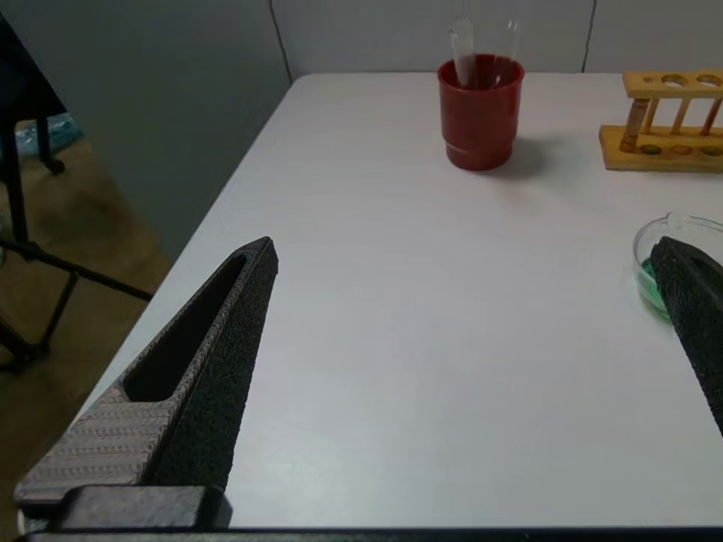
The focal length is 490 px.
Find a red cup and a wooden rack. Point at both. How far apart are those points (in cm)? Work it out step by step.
Red cup: pixel (480, 111), depth ≈ 44.6 cm
Wooden rack: pixel (644, 147), depth ≈ 48.7 cm
Gap in the image plane ≈ 17.1 cm
Depth gap = 48.7 - 44.6 = 4.1 cm
Total distance = √(gap in the image plane² + depth gap²) = √(17.1² + 4.1²) = 17.6 cm
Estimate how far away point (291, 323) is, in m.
0.380
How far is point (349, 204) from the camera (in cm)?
47.2
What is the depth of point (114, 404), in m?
0.074
